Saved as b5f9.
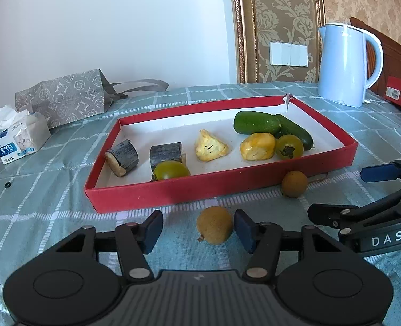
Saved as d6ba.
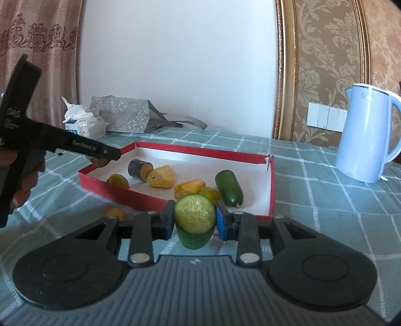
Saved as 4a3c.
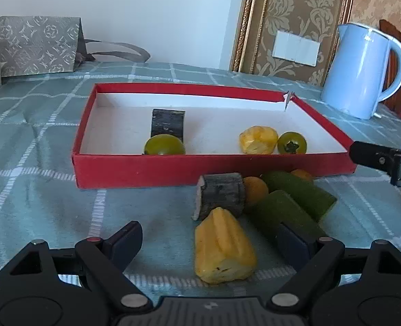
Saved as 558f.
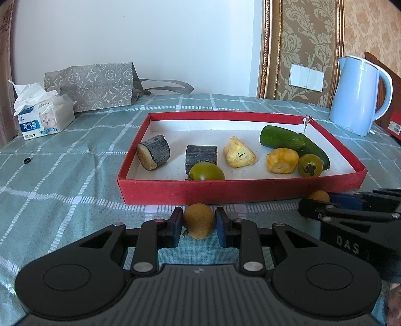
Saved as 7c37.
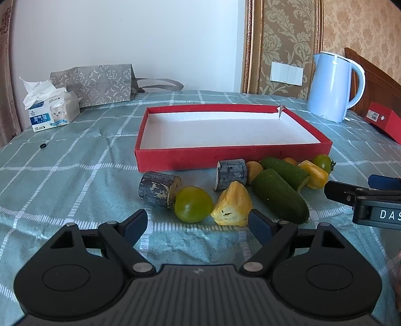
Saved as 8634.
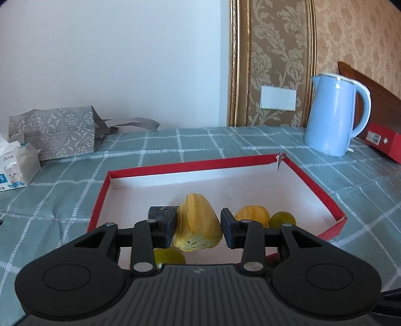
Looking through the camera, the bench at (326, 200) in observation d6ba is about 26.5 centimetres away.
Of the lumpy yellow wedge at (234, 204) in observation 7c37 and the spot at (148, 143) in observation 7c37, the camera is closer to the lumpy yellow wedge at (234, 204) in observation 7c37.
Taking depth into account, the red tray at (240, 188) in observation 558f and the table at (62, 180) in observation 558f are 22.4 centimetres apart.
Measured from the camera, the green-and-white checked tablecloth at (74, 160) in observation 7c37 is 25.6 centimetres away.
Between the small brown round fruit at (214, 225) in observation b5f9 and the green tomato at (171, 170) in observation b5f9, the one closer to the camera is the small brown round fruit.
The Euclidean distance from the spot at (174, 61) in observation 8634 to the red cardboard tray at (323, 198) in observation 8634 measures 65.4 centimetres.
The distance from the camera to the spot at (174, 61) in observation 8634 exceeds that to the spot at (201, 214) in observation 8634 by 49.1 centimetres.
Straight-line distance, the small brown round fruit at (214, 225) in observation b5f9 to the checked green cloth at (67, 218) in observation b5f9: 16.1 centimetres.
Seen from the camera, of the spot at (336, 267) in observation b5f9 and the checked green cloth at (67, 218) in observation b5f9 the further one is the checked green cloth at (67, 218) in observation b5f9.
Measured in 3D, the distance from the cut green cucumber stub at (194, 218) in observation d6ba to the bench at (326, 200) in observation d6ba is 27.7 centimetres.
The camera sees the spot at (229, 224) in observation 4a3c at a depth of 15.8 centimetres.
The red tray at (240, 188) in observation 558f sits 17.3 centimetres from the camera.
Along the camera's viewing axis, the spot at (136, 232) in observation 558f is 9.4 centimetres out.
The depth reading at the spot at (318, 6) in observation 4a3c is 67.5 centimetres.
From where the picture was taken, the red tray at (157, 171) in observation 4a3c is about 20.3 centimetres away.
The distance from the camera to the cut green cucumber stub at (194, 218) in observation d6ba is 11.7 centimetres.
